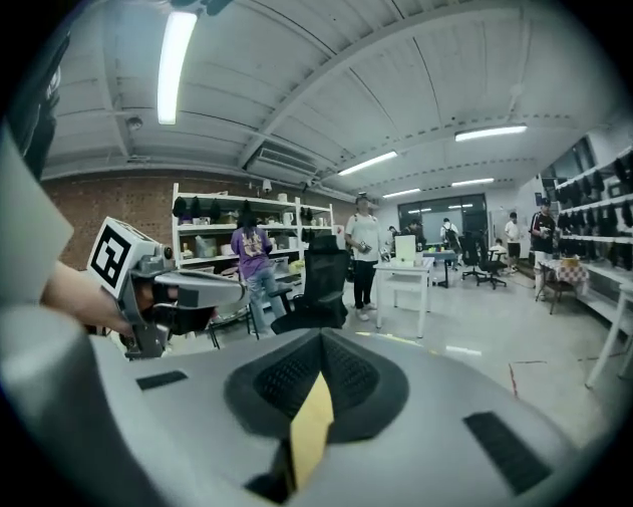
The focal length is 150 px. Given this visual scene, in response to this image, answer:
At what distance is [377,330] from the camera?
166.3 centimetres

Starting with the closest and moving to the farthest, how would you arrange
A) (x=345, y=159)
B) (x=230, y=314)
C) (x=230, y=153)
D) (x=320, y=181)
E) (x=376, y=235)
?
(x=230, y=314) < (x=376, y=235) < (x=230, y=153) < (x=345, y=159) < (x=320, y=181)

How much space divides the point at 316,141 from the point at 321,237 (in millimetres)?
2149

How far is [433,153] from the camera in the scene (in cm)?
250.6

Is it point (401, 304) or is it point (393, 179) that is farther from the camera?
point (393, 179)

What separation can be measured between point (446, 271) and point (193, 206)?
461.6cm

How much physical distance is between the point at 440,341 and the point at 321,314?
1364mm

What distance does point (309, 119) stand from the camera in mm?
1873

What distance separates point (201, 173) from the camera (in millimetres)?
2186

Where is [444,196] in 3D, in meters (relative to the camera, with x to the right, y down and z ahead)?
(4.693, -2.112, 4.336)

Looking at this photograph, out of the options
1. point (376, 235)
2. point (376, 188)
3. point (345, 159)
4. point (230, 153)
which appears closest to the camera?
point (376, 235)

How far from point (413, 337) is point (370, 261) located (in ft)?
3.597

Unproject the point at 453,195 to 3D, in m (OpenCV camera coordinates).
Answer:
(4.928, -2.110, 4.093)

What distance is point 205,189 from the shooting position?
225.0 centimetres

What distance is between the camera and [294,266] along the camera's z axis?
2707 millimetres

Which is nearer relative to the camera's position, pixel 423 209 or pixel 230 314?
pixel 230 314

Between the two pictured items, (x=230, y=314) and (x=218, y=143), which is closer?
(x=230, y=314)

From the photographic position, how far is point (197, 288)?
140 millimetres

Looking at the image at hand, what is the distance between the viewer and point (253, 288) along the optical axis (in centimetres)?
171.5

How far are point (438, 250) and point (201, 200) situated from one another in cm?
458.2

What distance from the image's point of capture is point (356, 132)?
2.171m

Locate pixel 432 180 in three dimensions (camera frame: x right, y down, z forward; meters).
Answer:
(3.773, -2.400, 3.901)

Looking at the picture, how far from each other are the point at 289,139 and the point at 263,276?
2377 mm
